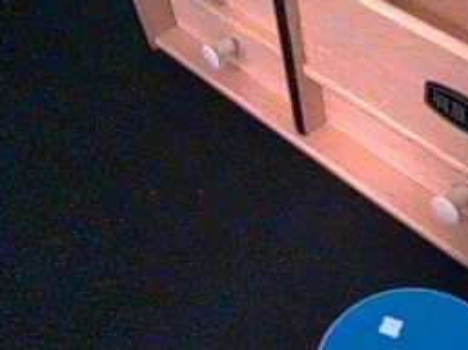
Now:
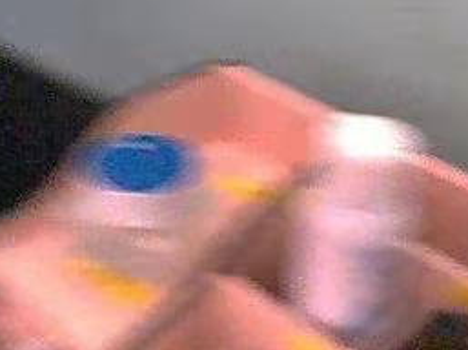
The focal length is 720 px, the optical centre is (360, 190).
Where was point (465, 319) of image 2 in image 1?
out of view
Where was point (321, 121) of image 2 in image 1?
out of view
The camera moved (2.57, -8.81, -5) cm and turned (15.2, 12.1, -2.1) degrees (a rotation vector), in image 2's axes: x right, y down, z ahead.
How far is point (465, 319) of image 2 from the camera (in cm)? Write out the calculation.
Match in image 1: out of view, so can't triangulate
Depth by eye ~ 30.5 cm
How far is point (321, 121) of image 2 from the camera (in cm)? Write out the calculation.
Match in image 1: out of view, so can't triangulate
Depth by eye ~ 41.0 cm
